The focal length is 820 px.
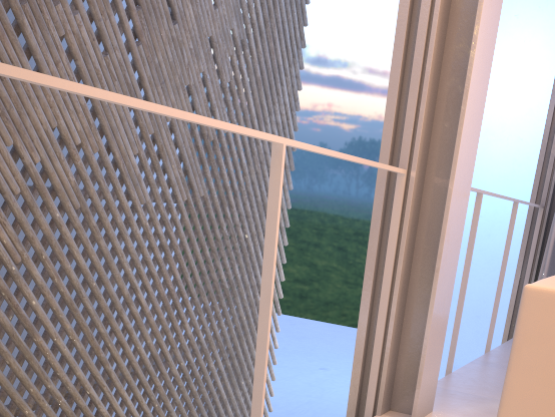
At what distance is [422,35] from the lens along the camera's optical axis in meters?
1.77

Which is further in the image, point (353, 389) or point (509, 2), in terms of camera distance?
point (509, 2)

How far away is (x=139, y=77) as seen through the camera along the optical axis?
3930mm

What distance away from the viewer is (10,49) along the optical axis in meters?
3.08

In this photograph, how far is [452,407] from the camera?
194 cm

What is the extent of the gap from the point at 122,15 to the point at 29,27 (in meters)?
0.63

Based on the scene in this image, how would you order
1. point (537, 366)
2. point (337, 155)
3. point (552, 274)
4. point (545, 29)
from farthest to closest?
point (545, 29) > point (552, 274) > point (337, 155) > point (537, 366)

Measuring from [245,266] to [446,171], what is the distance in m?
3.67

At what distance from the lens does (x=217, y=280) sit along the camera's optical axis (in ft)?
15.7

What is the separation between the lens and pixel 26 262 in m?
3.15

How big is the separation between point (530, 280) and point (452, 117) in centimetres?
184

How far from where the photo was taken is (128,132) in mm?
3816

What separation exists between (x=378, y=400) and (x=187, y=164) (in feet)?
8.91

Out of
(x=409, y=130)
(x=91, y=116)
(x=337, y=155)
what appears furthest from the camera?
(x=91, y=116)

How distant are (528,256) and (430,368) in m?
1.84

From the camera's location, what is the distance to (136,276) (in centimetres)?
406

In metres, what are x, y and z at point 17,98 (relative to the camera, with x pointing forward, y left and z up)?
(3.11, 0.82, 0.30)

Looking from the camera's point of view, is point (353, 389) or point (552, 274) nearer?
point (353, 389)

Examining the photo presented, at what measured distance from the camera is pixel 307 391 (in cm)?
831

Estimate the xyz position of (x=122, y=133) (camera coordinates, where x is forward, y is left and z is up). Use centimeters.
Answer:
(377, 61, 26)

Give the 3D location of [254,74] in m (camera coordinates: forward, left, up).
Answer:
(5.16, 0.11, 0.65)

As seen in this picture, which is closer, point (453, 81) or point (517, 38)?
point (453, 81)

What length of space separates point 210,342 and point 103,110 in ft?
5.04
